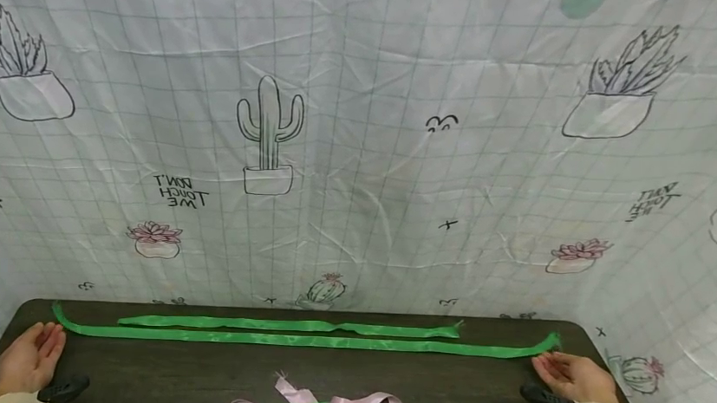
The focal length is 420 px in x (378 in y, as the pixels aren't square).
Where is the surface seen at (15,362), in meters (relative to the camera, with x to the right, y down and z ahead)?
(-0.454, 0.238, 0.461)

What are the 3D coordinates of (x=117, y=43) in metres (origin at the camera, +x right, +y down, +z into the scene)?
(-0.223, -0.165, 0.368)

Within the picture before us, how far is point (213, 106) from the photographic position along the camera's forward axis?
41.8 cm

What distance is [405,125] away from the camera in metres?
0.459

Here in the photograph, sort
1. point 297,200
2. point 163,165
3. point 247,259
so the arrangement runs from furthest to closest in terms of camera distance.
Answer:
point 247,259 → point 297,200 → point 163,165

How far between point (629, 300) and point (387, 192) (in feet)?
1.426

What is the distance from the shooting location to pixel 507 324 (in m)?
0.770

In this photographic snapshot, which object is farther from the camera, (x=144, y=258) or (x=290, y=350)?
(x=290, y=350)

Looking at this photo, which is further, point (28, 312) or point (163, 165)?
point (28, 312)

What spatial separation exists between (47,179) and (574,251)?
709 mm

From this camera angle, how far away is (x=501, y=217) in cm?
59.6

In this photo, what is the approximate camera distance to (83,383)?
46.3 centimetres

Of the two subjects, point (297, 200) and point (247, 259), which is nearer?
point (297, 200)

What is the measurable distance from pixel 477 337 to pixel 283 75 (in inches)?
22.08

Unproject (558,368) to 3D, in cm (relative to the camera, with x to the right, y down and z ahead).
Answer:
(29.7, 28.4, 69.2)

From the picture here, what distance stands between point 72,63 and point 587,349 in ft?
2.828

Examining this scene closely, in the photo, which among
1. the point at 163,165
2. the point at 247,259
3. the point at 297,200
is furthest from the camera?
the point at 247,259

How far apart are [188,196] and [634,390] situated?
2.327 feet

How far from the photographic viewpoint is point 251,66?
405mm

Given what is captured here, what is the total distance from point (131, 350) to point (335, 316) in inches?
13.57

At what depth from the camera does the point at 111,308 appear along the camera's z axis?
2.082ft

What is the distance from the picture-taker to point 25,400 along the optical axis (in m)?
0.405

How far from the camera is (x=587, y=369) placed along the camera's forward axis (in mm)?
617
